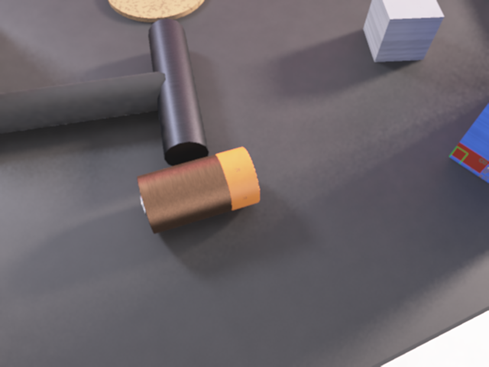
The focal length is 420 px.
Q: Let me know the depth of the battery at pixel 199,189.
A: Approximately 21.8cm.
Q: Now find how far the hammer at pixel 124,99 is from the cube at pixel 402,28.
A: Approximately 19.3cm.
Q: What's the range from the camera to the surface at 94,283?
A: Approximately 22.3cm.
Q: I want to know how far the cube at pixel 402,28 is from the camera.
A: Approximately 28.9cm.
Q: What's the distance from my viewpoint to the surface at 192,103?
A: Approximately 25.9cm.
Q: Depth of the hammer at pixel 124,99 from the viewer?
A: Approximately 26.4cm.
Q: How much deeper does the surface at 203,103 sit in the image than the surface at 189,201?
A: Approximately 7.2cm.
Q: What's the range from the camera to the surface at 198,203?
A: Approximately 22.0cm.
